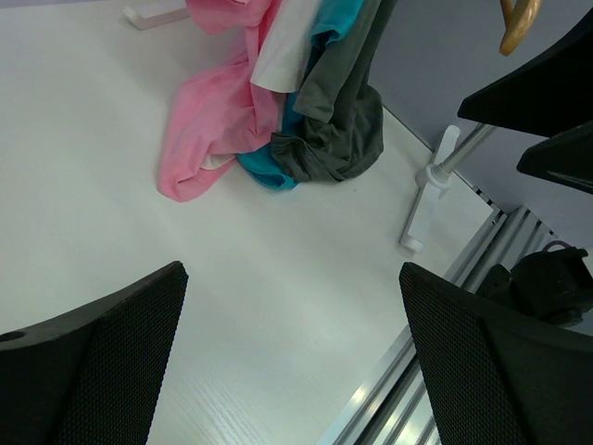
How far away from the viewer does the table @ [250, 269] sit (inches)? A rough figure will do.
17

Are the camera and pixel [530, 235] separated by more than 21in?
yes

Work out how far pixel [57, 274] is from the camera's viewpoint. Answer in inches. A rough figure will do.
14

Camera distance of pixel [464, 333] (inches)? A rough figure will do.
4

